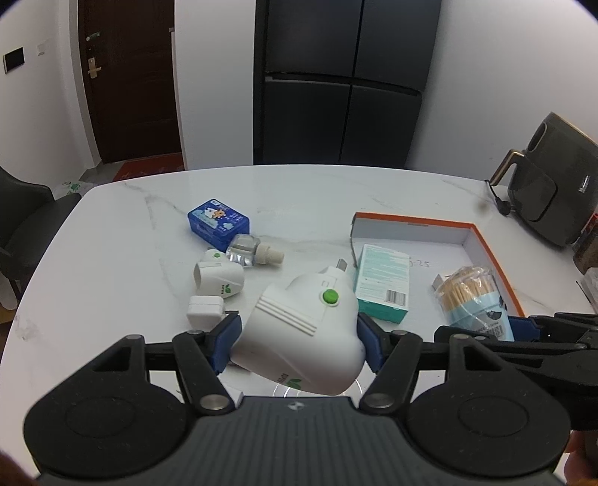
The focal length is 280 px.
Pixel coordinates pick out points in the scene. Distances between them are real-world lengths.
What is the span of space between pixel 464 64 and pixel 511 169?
1.975ft

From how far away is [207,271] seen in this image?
302mm

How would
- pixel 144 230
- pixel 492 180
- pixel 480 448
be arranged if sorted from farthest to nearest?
pixel 492 180
pixel 144 230
pixel 480 448

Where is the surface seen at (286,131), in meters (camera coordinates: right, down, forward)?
(-0.059, -0.597, 1.254)

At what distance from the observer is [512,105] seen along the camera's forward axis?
0.69 meters

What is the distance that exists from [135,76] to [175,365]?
2249 mm

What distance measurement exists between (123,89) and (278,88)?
1.40 m

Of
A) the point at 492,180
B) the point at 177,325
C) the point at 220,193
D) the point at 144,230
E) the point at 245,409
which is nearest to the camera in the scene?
the point at 245,409

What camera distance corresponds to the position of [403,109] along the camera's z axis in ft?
3.99

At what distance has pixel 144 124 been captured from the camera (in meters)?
1.77

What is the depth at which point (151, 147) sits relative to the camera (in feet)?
6.34

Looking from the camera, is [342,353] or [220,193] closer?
[342,353]

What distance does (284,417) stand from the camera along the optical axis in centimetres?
5.5

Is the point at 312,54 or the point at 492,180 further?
the point at 312,54

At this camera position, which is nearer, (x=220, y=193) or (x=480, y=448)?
(x=480, y=448)

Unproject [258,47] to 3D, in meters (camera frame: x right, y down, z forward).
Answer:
(-0.173, -0.894, 0.946)

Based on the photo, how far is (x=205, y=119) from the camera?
3.639 ft

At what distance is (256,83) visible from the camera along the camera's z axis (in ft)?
3.48

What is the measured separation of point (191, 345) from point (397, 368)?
0.229 ft

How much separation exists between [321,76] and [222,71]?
0.45 m

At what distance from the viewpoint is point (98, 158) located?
1848mm

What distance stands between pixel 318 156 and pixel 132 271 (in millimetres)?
1204

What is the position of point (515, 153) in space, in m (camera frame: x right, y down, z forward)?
(0.533, -0.252, 0.498)
